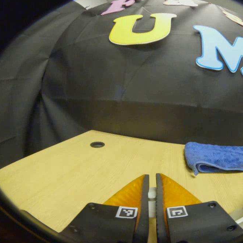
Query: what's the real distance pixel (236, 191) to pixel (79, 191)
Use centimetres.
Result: 36.8 cm
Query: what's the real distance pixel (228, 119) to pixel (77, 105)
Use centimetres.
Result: 80.4 cm
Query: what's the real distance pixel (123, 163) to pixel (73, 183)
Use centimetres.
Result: 16.8 cm
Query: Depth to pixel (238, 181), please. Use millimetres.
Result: 155 mm
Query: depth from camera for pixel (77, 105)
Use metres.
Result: 0.676 m
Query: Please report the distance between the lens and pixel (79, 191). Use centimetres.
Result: 20.1 cm
